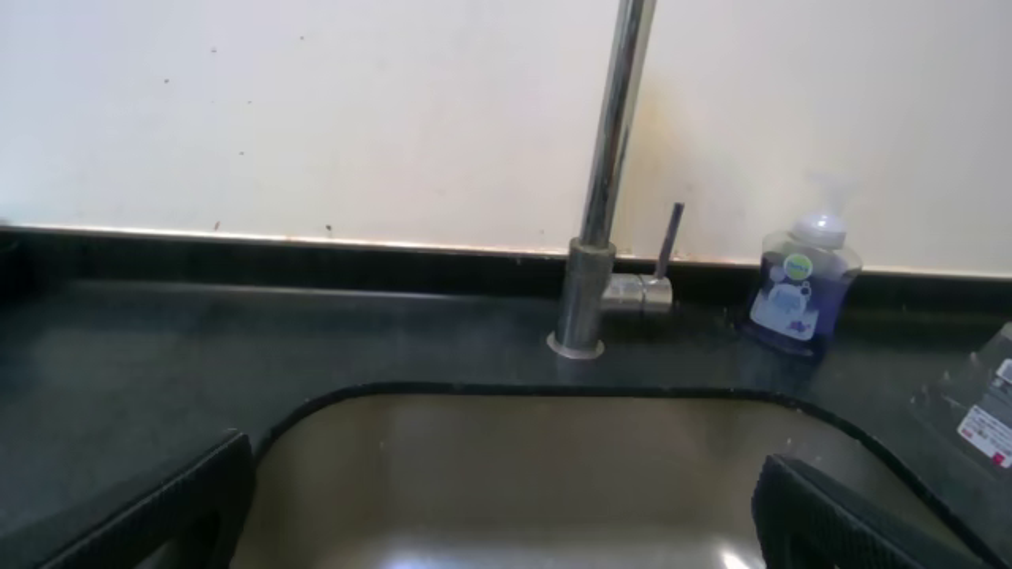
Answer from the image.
Suppose a bug flipped the camera feed horizontally. Would the blue soap bottle at 810,267 then show up to the right or left of the metal faucet?

Left

Of the left or right border of the picture, which does the blue soap bottle at 810,267 sit away from?

Left

